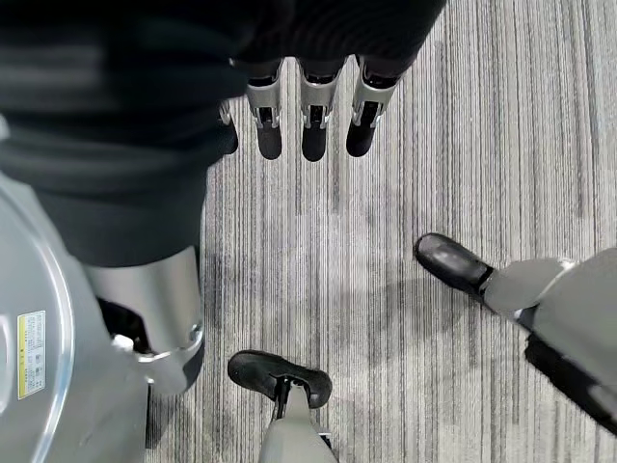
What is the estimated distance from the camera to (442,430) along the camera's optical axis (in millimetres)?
548

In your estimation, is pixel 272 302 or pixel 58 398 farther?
pixel 272 302

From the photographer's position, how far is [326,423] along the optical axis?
546 millimetres

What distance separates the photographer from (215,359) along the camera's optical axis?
55.6cm

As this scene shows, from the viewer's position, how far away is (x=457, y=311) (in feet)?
1.777

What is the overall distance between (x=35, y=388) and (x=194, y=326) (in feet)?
1.234

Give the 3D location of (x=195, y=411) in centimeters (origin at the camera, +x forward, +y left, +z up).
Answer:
(55.6, 17.8, -30.0)

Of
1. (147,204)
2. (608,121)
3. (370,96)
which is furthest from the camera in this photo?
(608,121)

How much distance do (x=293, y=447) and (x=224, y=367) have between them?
26.7cm

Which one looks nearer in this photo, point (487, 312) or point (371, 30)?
point (371, 30)

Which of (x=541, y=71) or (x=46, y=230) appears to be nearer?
(x=46, y=230)

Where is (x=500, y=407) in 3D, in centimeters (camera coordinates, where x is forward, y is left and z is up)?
(54.5, -37.1, -28.8)

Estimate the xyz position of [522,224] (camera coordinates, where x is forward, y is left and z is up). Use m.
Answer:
(0.529, -0.395, 0.038)

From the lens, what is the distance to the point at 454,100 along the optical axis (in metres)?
0.540

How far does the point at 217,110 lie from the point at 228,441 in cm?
62.4

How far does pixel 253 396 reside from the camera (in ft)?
1.803

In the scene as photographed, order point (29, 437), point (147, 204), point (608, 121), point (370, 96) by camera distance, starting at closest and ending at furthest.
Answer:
point (147, 204) → point (370, 96) → point (29, 437) → point (608, 121)

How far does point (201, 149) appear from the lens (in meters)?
0.061

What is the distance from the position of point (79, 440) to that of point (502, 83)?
0.836 meters

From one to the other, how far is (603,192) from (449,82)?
1.064 feet

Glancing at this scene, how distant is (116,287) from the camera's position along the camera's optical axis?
6.4 centimetres

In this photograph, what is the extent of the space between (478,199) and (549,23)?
338mm

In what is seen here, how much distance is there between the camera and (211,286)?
56.1cm
